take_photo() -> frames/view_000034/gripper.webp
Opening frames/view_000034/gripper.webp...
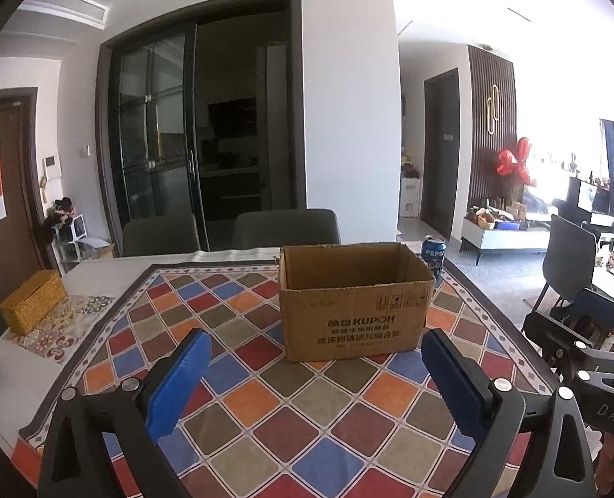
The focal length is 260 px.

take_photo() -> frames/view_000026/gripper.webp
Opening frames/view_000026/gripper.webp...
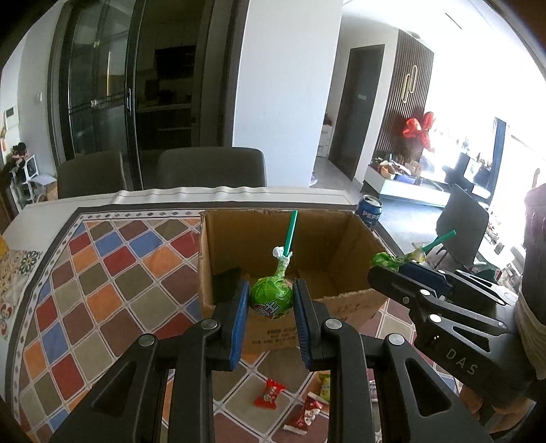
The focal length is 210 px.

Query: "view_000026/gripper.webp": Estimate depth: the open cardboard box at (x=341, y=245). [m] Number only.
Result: 0.35
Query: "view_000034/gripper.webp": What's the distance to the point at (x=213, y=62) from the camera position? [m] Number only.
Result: 1.48
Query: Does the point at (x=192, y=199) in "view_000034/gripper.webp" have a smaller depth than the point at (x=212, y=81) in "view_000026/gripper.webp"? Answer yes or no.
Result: No
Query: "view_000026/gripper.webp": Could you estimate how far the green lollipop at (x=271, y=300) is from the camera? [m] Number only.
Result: 0.11
